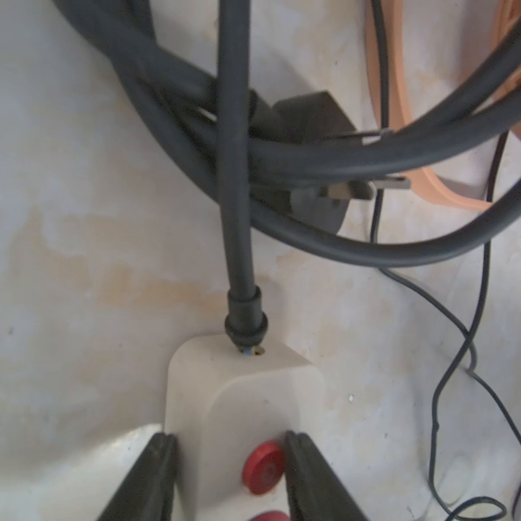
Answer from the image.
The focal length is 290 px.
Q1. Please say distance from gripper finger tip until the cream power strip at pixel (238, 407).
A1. Around 2.2 cm

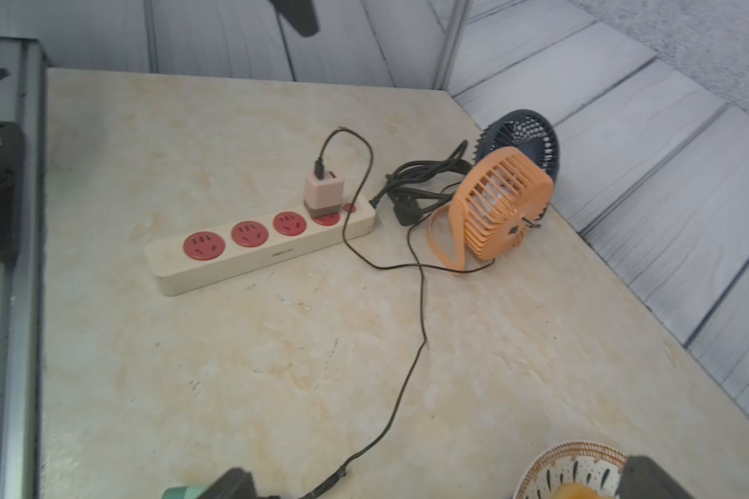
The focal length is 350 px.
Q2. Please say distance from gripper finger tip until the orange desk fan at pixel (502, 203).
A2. Around 34.3 cm

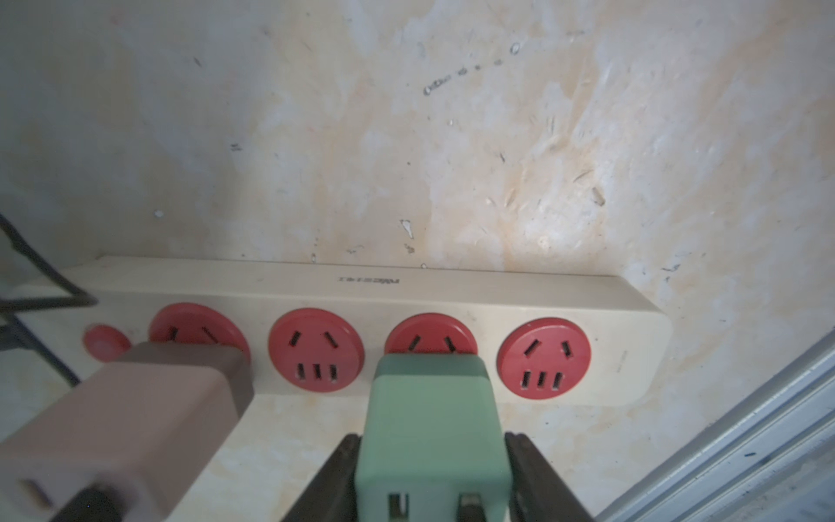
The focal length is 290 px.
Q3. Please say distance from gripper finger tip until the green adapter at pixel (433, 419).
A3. Around 1.6 cm

